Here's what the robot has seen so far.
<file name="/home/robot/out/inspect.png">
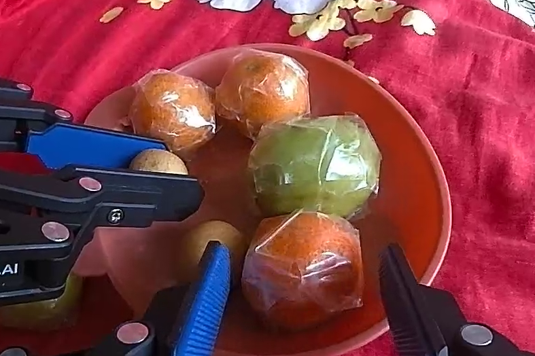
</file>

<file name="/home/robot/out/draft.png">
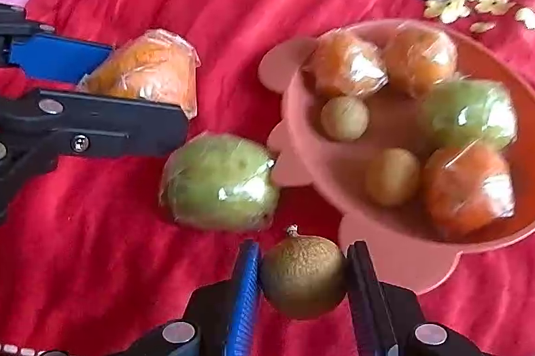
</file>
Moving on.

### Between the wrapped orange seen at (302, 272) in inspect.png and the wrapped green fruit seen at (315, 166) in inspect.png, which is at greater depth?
The wrapped green fruit.

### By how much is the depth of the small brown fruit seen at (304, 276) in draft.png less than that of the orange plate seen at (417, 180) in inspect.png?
4.7 centimeters.

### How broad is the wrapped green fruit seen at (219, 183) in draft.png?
5.0 centimeters.

